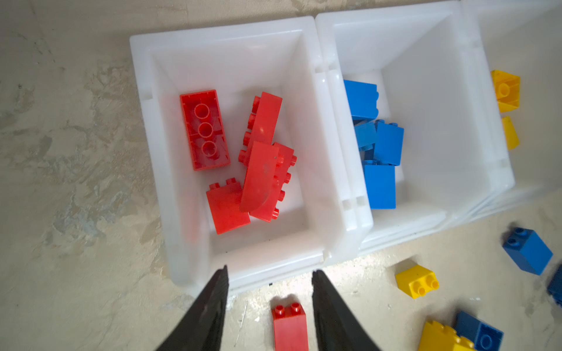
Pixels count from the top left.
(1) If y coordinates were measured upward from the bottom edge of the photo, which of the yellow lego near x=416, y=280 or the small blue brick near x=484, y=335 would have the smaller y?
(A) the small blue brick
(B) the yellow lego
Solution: (A)
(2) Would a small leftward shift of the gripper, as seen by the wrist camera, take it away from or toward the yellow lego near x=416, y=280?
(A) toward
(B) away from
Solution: (B)
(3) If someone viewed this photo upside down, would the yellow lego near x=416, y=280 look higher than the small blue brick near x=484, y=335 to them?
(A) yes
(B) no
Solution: (B)
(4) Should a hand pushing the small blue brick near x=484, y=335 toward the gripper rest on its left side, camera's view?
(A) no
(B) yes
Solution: (A)
